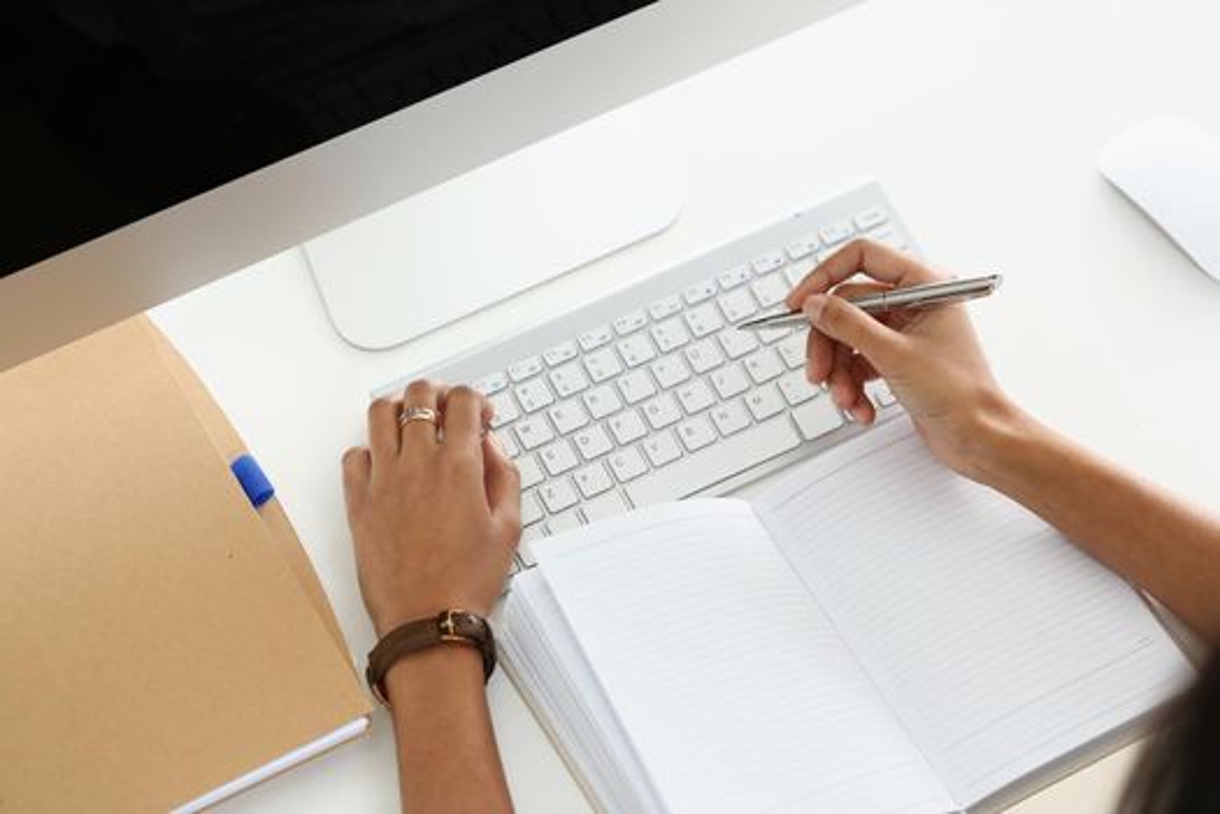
Looking through the camera, the keyboard key at (x=714, y=463) is about 1034 mm away.
The straight-line distance between the monitor stand at (x=496, y=231) and the lined notebook page at (x=970, y=610) is 317 mm.
Seen from the camera, the silver pen lies at a depth of 1036 mm.
distance from the silver pen at (x=893, y=301) to the surface at (x=493, y=547) is roughly 232 mm
The camera is separated from the white keyboard by 1051 mm.
